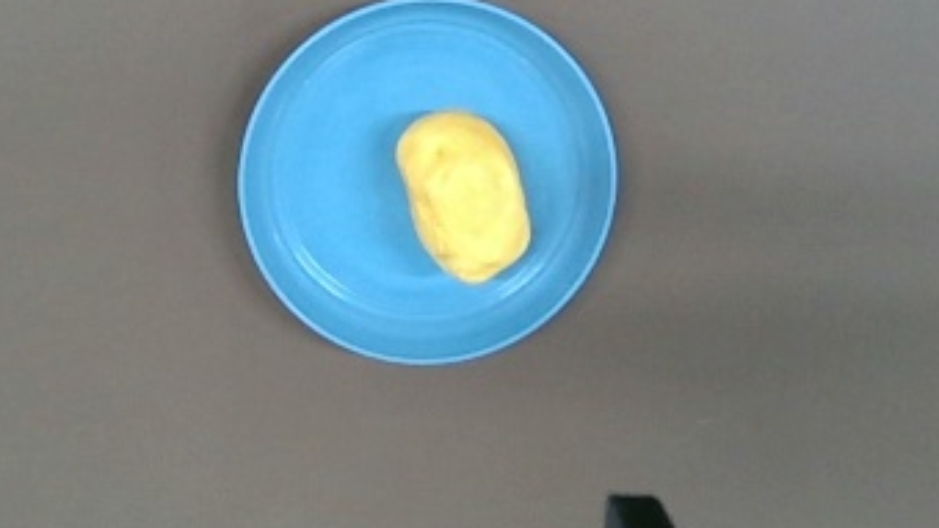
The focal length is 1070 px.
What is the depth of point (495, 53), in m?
0.563
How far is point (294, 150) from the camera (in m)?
0.566
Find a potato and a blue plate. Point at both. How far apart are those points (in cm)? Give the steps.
Potato: pixel (459, 167), depth ≈ 53.6 cm
Blue plate: pixel (324, 194), depth ≈ 57.4 cm
Difference across the image ≈ 7.1 cm
Depth difference = 57.4 − 53.6 = 3.8 cm
Total distance = √(difference across the image² + depth difference²) = √(7.1² + 3.8²) = 8.1 cm
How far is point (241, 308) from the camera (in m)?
0.592
